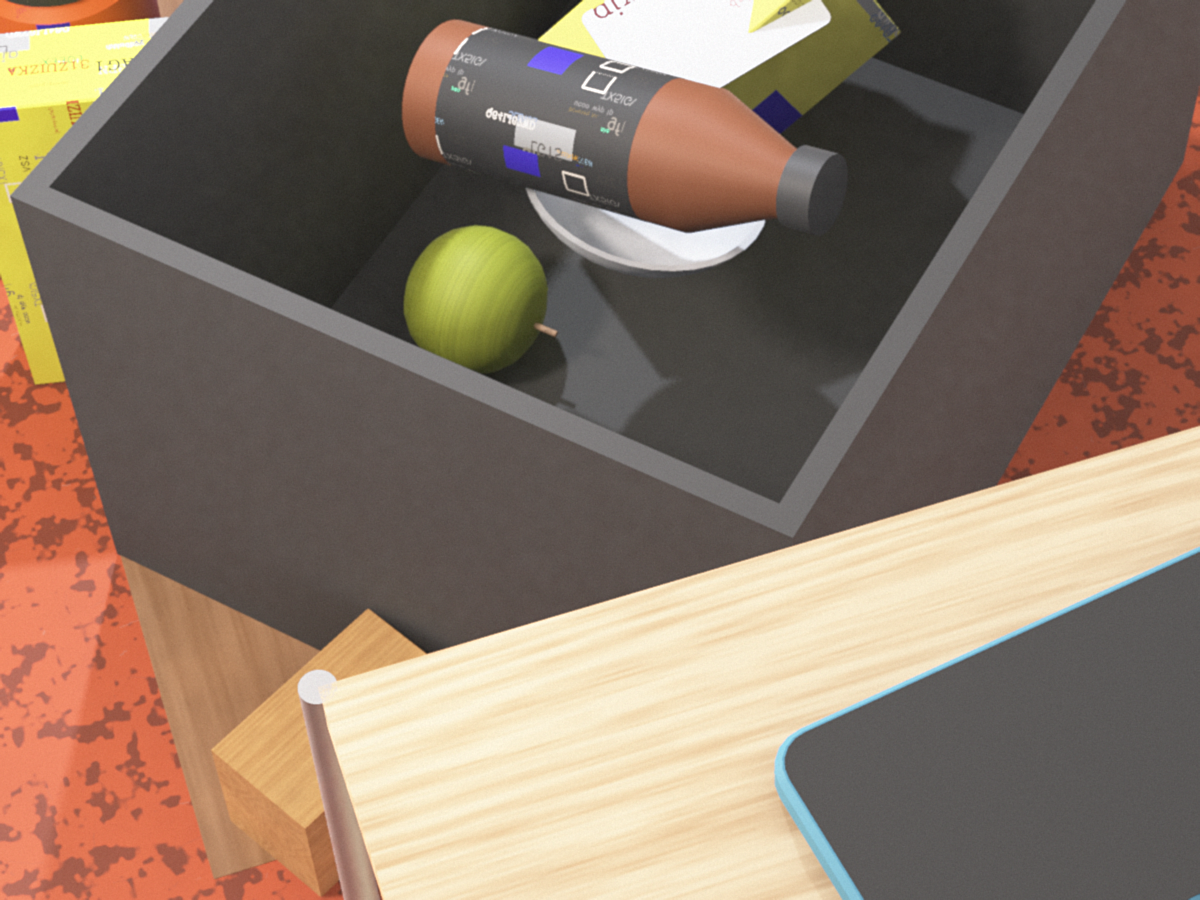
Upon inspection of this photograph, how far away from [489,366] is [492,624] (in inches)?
6.80

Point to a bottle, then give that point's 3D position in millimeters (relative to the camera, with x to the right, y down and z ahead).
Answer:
(610, 135), at (4, -114, 1001)

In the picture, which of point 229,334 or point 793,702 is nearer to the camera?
point 793,702

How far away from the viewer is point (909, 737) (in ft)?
1.915

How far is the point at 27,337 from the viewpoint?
115.2 centimetres

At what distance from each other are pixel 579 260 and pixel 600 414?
0.277ft

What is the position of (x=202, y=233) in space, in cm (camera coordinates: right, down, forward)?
(-15.3, -8.3, 106.3)

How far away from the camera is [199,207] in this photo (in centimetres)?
105.3

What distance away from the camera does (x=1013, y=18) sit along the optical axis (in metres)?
1.210

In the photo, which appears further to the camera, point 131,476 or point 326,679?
point 131,476

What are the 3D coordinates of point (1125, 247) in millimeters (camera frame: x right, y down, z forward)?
(225, -87, 1188)

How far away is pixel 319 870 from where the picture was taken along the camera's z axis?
101.8cm

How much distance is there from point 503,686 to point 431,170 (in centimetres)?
65.6

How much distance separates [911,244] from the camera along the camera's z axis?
1208 mm

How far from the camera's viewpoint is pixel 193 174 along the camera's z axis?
1039 millimetres

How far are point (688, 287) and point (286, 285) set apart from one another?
17.5 cm

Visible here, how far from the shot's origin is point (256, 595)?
1.087 metres

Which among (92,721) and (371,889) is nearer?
(371,889)
